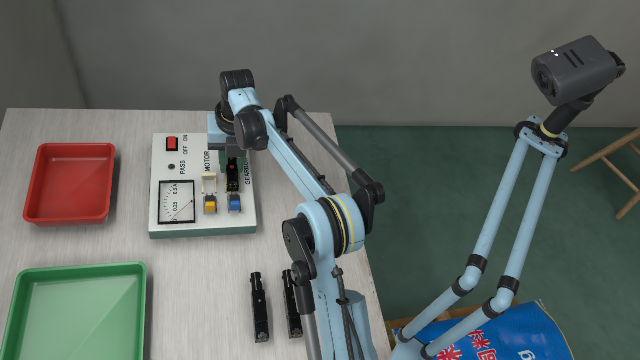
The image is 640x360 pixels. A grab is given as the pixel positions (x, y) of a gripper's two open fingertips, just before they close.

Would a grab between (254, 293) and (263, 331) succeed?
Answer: No

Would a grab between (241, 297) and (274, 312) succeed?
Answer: Yes

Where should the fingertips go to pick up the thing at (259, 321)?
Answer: [[245, 306], [270, 304]]

